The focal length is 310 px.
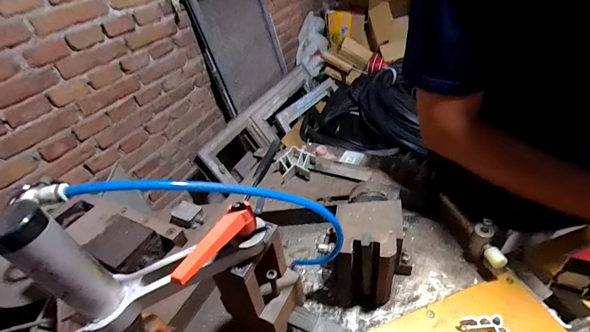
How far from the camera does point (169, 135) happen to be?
1.352m

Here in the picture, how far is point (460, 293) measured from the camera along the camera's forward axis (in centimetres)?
49.1

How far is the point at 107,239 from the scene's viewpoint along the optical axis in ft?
1.934

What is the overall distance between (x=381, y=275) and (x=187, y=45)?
1.240 m

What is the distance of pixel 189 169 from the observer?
1506 millimetres

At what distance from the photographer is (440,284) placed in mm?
506

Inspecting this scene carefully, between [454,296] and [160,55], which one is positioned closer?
[454,296]

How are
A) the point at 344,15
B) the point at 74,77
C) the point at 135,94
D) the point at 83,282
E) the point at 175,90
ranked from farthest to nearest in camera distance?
the point at 344,15
the point at 175,90
the point at 135,94
the point at 74,77
the point at 83,282

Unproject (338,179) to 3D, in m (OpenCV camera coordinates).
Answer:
(0.091, 0.029, 0.657)

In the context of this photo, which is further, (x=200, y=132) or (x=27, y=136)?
(x=200, y=132)

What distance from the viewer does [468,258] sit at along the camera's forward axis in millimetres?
539

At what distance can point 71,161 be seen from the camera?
101.8cm

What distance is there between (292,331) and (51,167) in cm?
92.2

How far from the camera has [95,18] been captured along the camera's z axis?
3.262ft

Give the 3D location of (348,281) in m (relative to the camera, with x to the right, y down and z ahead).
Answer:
(0.082, 0.177, 0.480)

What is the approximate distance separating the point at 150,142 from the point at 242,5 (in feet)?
2.561

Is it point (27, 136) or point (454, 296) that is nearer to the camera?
point (454, 296)

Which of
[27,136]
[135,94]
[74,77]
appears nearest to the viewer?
[27,136]

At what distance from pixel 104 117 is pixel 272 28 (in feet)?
3.173

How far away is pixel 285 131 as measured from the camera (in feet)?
4.805

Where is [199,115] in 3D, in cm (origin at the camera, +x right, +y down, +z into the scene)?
(-44.5, -23.5, 146.3)

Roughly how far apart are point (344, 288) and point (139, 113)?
1.054 metres

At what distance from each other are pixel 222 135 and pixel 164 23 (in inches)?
18.98
